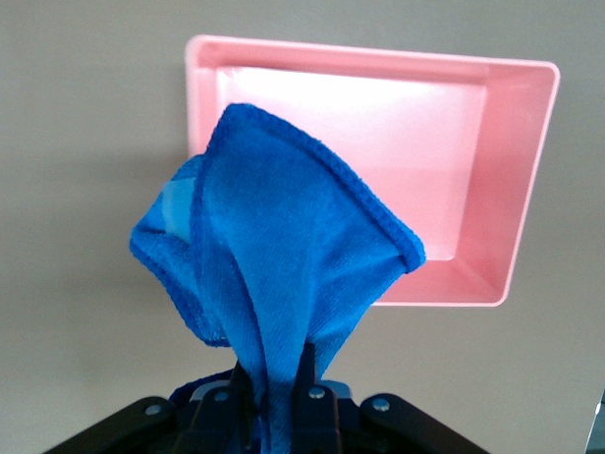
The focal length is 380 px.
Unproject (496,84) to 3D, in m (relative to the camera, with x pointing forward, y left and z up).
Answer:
(0.402, -0.207, 0.153)

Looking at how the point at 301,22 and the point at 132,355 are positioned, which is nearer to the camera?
the point at 301,22

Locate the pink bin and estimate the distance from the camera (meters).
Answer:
[522,185], 0.376 meters

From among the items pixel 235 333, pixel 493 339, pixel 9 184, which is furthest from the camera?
pixel 493 339

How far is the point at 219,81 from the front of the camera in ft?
1.307

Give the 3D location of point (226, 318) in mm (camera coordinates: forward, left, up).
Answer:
(144, 29, -35)

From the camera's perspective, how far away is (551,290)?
512 mm

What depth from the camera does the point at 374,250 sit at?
157mm

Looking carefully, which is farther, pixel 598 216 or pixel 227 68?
pixel 598 216

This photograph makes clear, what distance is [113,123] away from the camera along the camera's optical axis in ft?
1.323

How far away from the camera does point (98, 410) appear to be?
51.6 cm

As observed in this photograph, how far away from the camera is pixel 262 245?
0.488 ft

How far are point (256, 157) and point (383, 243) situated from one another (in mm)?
63

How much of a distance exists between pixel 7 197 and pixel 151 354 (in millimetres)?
251

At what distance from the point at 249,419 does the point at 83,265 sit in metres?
0.403

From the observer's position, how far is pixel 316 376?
13.6cm

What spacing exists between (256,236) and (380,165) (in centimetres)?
31.8

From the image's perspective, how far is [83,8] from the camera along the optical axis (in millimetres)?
368
